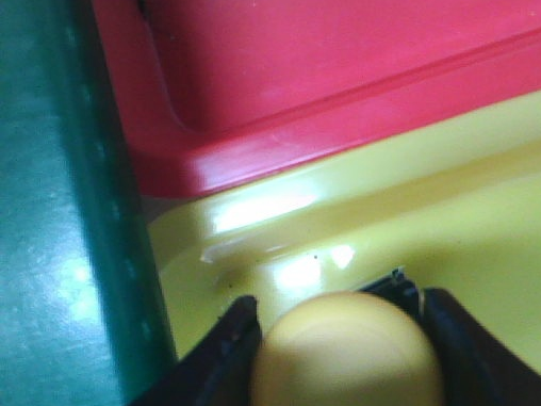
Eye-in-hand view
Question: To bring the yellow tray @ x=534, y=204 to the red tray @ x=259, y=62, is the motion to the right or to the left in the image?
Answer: Left

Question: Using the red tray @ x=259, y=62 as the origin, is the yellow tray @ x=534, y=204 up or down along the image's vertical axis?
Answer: Down

